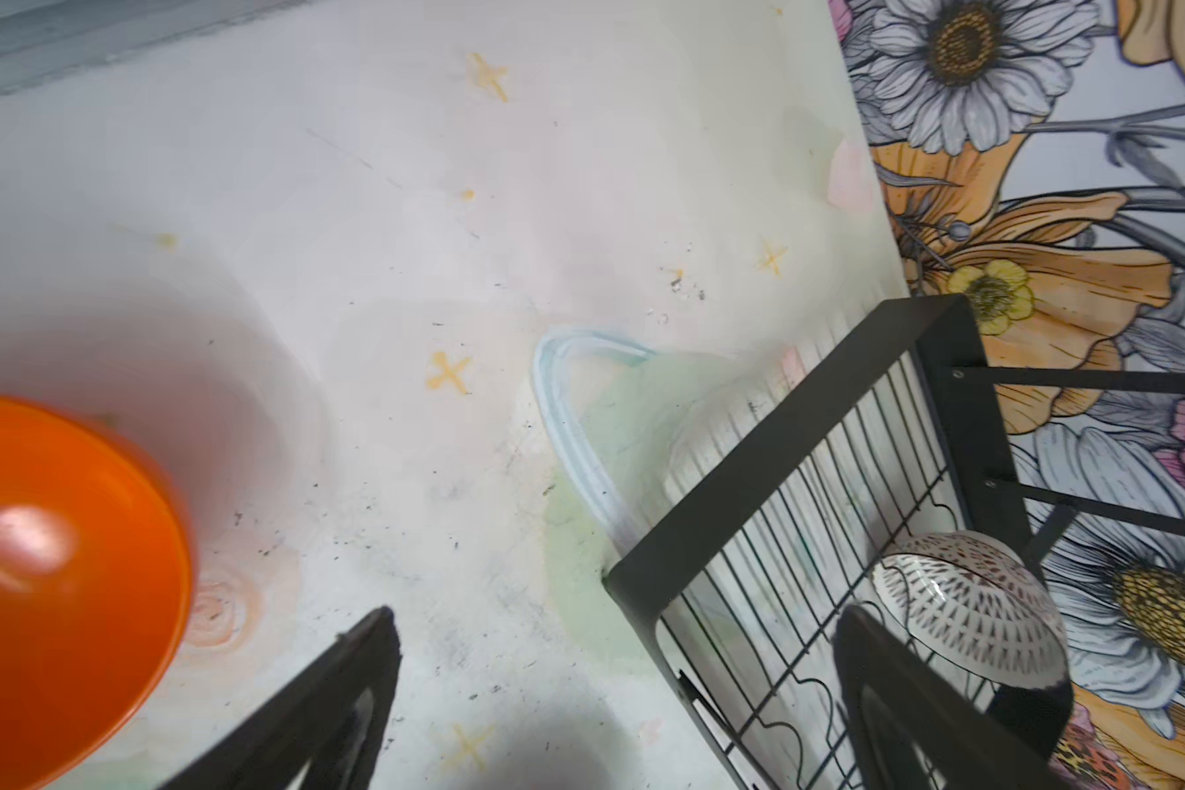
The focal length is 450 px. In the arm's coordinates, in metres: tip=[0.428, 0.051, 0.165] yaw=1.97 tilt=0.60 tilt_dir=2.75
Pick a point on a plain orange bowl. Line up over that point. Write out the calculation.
Plain orange bowl: pixel (94, 549)
Spot straight below the gripper: (484, 473)
Error right in the image: about -0.140 m
Error up in the image: about -0.010 m
Image right, in the arm's axes = (cos(yaw), sin(yaw)) = (cos(1.97), sin(1.97)) = (-0.389, 0.921)
Image up, in the arm's axes = (-sin(yaw), cos(yaw)) = (-0.921, -0.389)
Move = error right * image right + error up * image up = -0.140 * (-0.389, 0.921) + (-0.010) * (-0.921, -0.389) = (0.064, -0.125) m
Goal = tip + move = (0.428, 0.051) + (0.064, -0.125) = (0.492, -0.074) m
Distance to move = sqrt(0.064^2 + (-0.125)^2) = 0.140 m
Already lined up (within 0.02 m)? 0.140 >= 0.02, so no
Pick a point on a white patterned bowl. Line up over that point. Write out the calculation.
White patterned bowl: pixel (954, 585)
Spot straight below the gripper: (484, 473)
Error right in the image: about 0.332 m
Error up in the image: about -0.104 m
Image right, in the arm's axes = (cos(yaw), sin(yaw)) = (cos(1.97), sin(1.97)) = (-0.389, 0.921)
Image up, in the arm's axes = (-sin(yaw), cos(yaw)) = (-0.921, -0.389)
Move = error right * image right + error up * image up = 0.332 * (-0.389, 0.921) + (-0.104) * (-0.921, -0.389) = (-0.033, 0.346) m
Goal = tip + move = (0.428, 0.051) + (-0.033, 0.346) = (0.395, 0.397) m
Distance to move = sqrt((-0.033)^2 + 0.346^2) = 0.348 m
Already lined up (within 0.02 m)? 0.348 >= 0.02, so no
